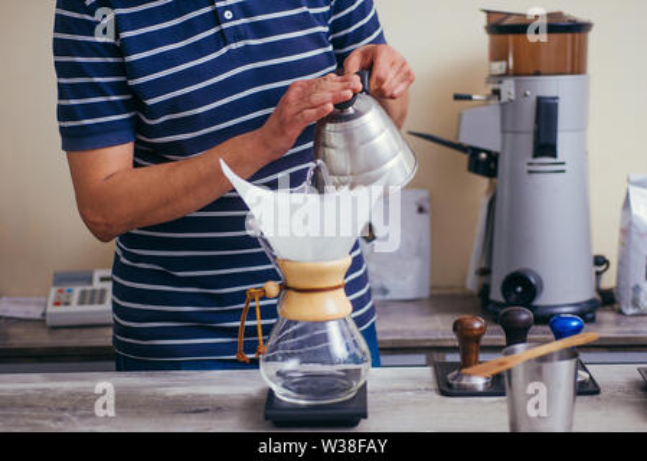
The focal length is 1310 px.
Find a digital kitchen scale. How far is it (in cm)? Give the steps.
Pixel: (317, 412)
Opposite edges: (265, 414), (366, 411)
Size in pixels = sqrt((366 - 265)^2 + (414 - 411)^2) = 101 px
Actual size ≈ 11.6 cm
Depth = focal length * actual size / size in pixels = 1310 * 11.6 / 101 = 150.5 cm
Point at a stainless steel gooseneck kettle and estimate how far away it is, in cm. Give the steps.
Pixel: (363, 144)
Opposite edges: (335, 107), (399, 185)
Size in pixels = sqrt((399 - 335)^2 + (185 - 107)^2) = 101 px
Actual size ≈ 12.5 cm
Depth = focal length * actual size / size in pixels = 1310 * 12.5 / 101 = 162.1 cm
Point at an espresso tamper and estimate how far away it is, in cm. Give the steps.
Pixel: (469, 353)
Opposite edges: (469, 316), (469, 389)
Size in pixels = 389 - 316 = 73 px
Actual size ≈ 8.9 cm
Depth = focal length * actual size / size in pixels = 1310 * 8.9 / 73 = 159.7 cm
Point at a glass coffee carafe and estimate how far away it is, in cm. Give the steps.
Pixel: (306, 301)
Opposite edges: (286, 192), (323, 402)
Size in pixels = sqrt((323 - 286)^2 + (402 - 192)^2) = 213 px
Actual size ≈ 24.8 cm
Depth = focal length * actual size / size in pixels = 1310 * 24.8 / 213 = 152.5 cm
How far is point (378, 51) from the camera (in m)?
1.76
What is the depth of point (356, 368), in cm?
153.9
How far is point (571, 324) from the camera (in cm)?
160.8
